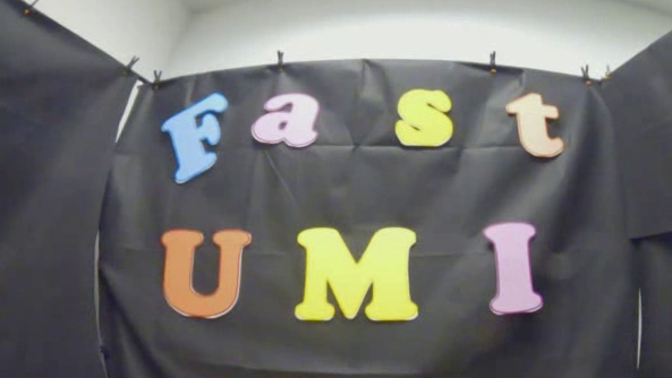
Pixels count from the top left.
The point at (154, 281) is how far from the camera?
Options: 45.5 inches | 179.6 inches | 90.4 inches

45.5 inches

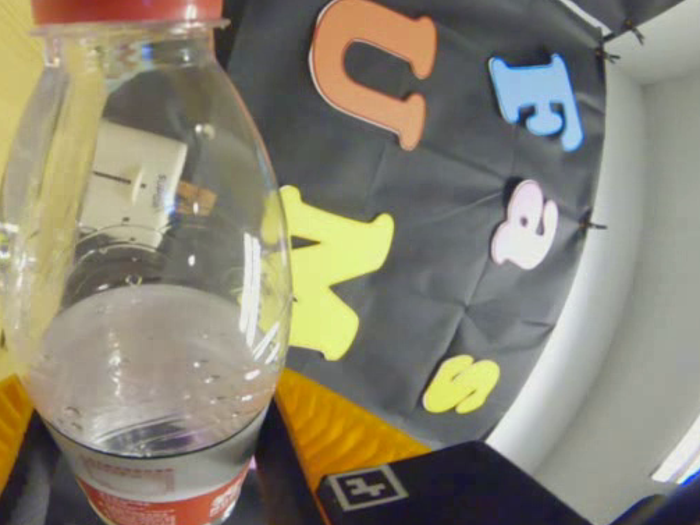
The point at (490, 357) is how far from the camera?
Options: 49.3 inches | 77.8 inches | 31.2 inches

49.3 inches

